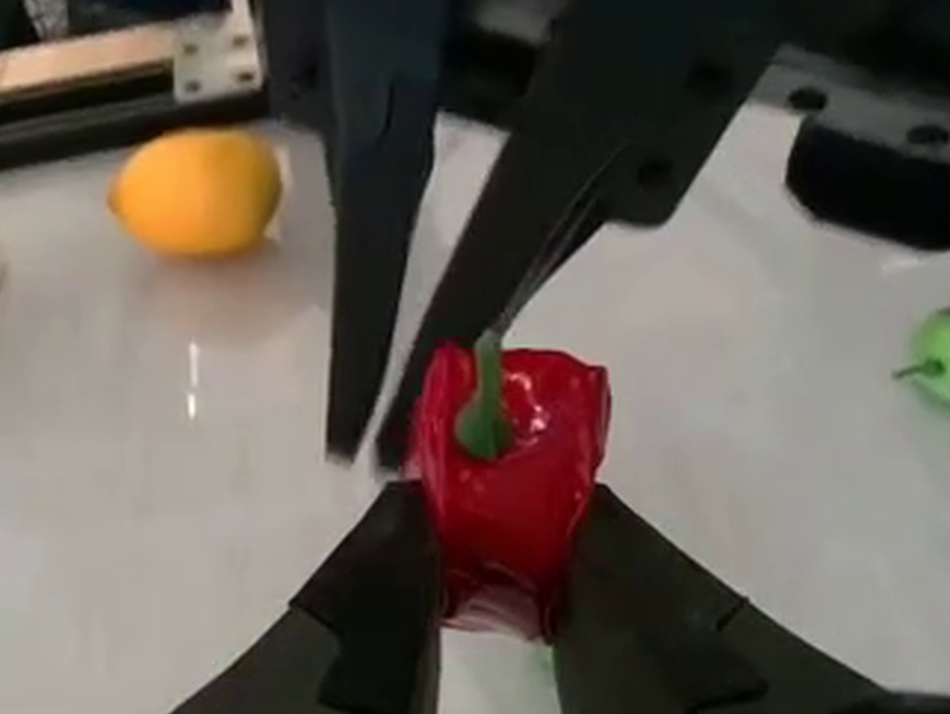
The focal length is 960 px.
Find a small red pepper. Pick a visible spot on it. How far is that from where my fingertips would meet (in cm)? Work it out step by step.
Where the fingertips would meet: pixel (493, 536), depth ≈ 11.0 cm
Small red pepper: pixel (505, 467), depth ≈ 9.6 cm
Forward = object depth - fingertip depth = 9.6 - 11.0 = -1.4 cm
Right of the fingertips ≈ 0.0 cm
Down from the fingertips ≈ -0.9 cm
Distance = √(forward² + right² + down²) = √((-1.4)² + 0.0² + (-0.9)²) = 1.7 cm
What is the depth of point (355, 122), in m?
0.13
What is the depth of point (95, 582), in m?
0.31
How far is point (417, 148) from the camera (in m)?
0.13
